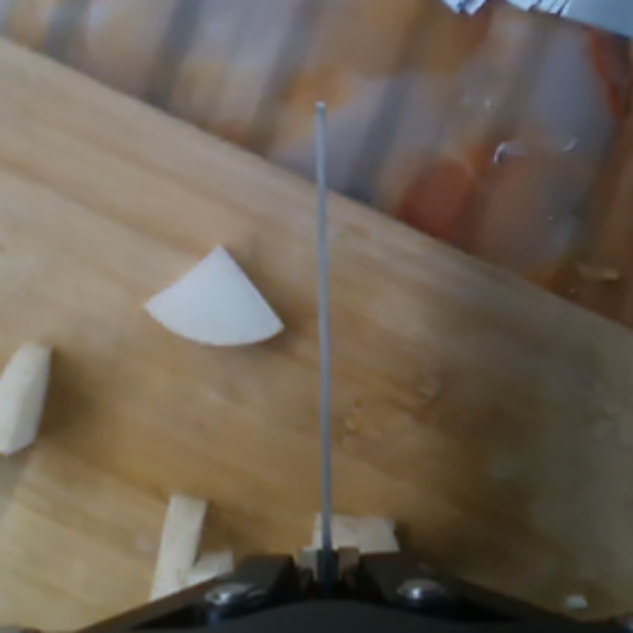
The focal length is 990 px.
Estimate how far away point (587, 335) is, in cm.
32.9
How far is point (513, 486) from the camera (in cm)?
32.6
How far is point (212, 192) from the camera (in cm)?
33.3
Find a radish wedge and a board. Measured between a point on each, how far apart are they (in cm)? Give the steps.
Radish wedge: at (214, 311), depth ≈ 32.4 cm
Board: at (581, 469), depth ≈ 32.6 cm
Offset across the image ≈ 13.1 cm
Depth offset = 32.6 − 32.4 = 0.2 cm
Distance = √(offset across the image² + depth offset²) = √(13.1² + 0.2²) = 13.1 cm
